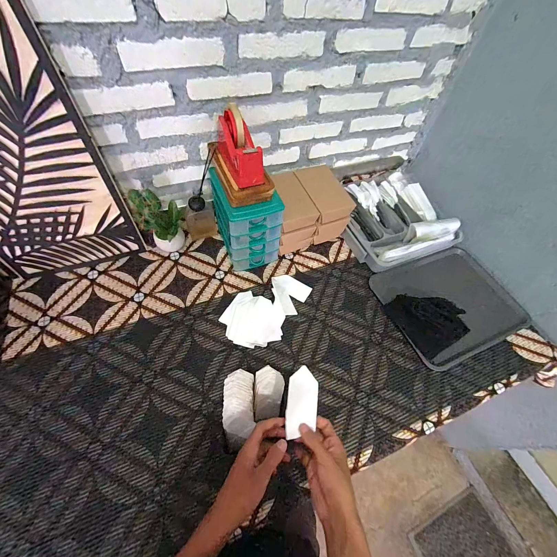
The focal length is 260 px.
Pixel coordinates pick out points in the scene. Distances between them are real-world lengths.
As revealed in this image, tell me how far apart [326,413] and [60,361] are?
600mm

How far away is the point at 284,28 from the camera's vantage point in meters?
0.533

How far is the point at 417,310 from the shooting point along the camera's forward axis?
25.98 inches

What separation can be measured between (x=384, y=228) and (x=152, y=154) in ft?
2.253

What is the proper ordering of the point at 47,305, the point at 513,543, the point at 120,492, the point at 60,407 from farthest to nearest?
the point at 513,543, the point at 47,305, the point at 60,407, the point at 120,492

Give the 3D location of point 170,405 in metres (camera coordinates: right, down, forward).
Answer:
(-0.229, 0.268, 0.556)

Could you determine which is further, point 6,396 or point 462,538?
point 462,538

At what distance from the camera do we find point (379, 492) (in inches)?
47.78

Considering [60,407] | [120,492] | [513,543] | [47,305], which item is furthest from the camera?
[513,543]

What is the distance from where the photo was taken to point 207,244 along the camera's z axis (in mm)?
805

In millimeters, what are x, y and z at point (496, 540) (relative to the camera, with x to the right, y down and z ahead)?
(950, 1142, 1145)

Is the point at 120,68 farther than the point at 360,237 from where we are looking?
No

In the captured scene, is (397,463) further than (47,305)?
Yes

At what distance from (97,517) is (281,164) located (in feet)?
2.961

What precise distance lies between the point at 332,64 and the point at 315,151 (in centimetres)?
22.2

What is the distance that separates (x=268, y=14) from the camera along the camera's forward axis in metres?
0.507

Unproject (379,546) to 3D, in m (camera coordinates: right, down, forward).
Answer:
(0.433, 1.152, 1.131)

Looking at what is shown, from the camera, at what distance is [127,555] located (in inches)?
16.92

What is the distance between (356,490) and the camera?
3.959 feet

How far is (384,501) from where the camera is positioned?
1200 mm

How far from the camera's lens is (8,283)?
2.256ft

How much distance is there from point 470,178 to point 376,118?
0.373 meters

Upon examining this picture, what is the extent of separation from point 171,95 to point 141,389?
62.7 cm
